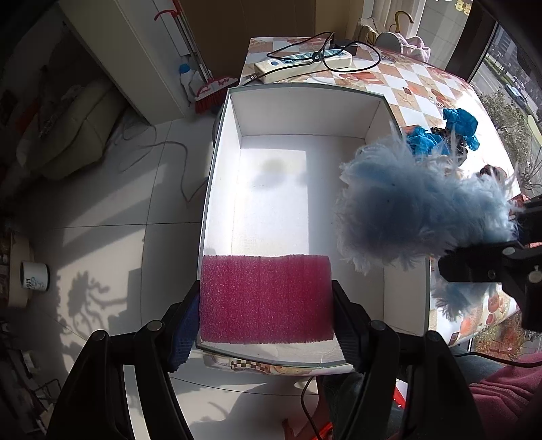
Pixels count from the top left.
Operator: Can you tell how much farther the camera is from the spot at column 294, row 101 than from the spot at column 357, row 202? A rough figure will do. Answer in a sentence.
Robot: Measured from the camera, the spot at column 294, row 101 sits behind the spot at column 357, row 202 by 6 inches.
Operator: How far from the camera would you say the spot at column 176, row 388 is? A rough figure will do. Answer in a sentence.
Robot: From the lens, the spot at column 176, row 388 is about 28 inches away.
Operator: Say whether the spot at column 262, row 396 is located less than 15 inches from the camera that shot this. Write 1 for yes and 0 for no.
Robot: 0
